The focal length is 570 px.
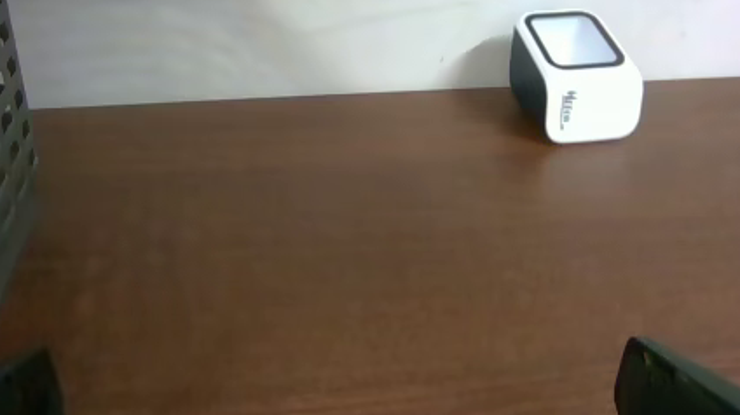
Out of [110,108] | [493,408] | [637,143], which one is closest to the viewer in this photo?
[493,408]

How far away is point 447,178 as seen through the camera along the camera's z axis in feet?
1.485

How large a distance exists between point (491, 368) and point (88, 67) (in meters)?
0.496

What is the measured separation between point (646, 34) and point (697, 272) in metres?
0.350

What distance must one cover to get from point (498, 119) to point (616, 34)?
0.192 meters

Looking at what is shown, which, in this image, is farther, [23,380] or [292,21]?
[292,21]

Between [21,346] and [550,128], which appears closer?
[21,346]

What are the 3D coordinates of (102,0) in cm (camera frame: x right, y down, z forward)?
(-26.2, -20.1, 52.6)

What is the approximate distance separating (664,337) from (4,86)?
41.5cm

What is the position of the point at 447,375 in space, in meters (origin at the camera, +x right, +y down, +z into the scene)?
(0.039, 0.086, 0.300)

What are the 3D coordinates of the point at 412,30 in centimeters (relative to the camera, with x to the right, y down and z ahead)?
(4.4, -18.5, 58.3)

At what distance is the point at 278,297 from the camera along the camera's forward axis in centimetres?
34.1

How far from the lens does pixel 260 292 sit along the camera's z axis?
34.5 cm

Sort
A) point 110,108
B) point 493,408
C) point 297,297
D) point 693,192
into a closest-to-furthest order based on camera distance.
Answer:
point 493,408 < point 297,297 < point 693,192 < point 110,108

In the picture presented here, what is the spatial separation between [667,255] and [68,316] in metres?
0.375

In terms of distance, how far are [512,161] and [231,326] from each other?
0.271 m

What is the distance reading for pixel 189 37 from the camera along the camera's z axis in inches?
21.96

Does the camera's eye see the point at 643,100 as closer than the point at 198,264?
No

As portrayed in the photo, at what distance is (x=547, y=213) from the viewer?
416 mm

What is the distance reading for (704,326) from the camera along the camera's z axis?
332mm

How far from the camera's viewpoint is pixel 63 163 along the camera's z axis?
46.5 centimetres

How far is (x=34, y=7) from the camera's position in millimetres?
522

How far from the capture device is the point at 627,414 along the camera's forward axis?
9.7 centimetres
